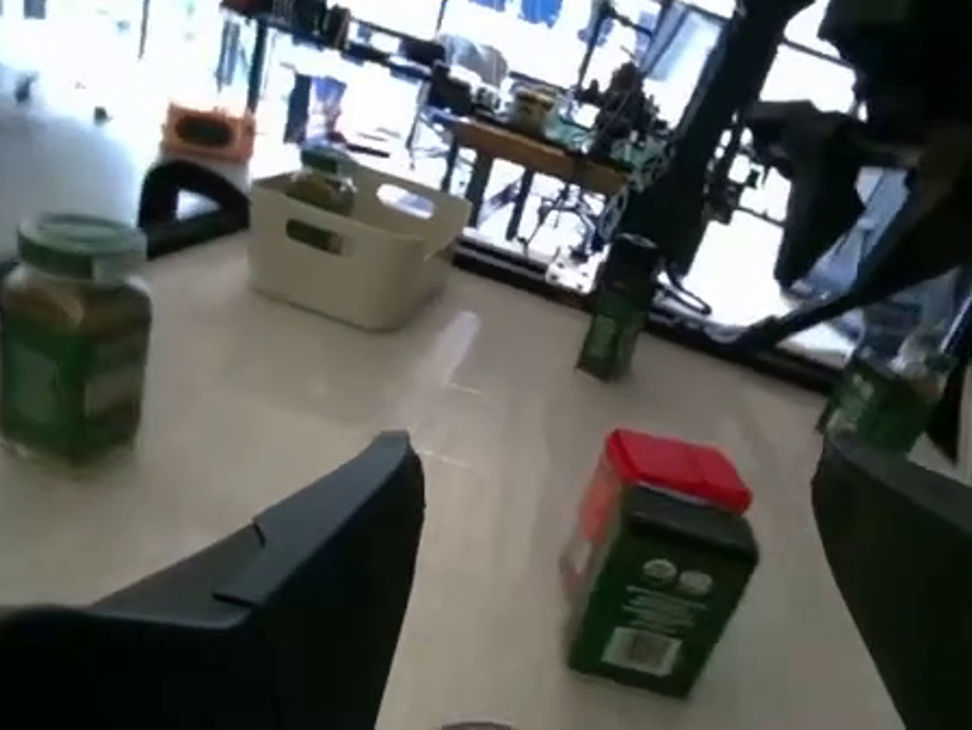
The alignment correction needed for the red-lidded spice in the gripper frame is 4 centimetres right and 13 centimetres down.
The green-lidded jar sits 32 centimetres from the gripper's fingertips.
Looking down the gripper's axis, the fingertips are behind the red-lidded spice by 16 centimetres.
